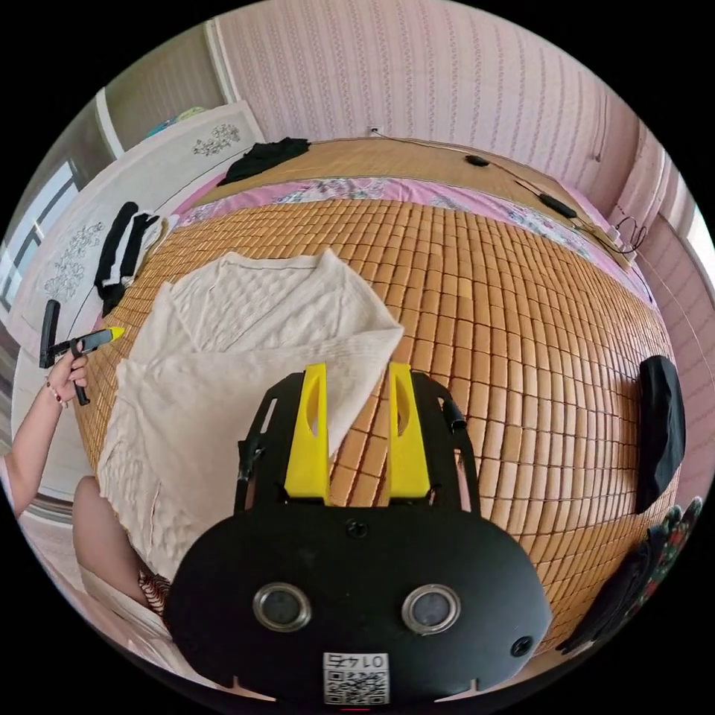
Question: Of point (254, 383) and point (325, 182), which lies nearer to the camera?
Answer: point (254, 383)

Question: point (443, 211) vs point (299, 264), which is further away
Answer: point (443, 211)

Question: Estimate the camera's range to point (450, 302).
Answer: 28.3 cm

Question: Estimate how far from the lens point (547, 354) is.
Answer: 23.8 cm

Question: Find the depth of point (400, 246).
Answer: 34.2 cm

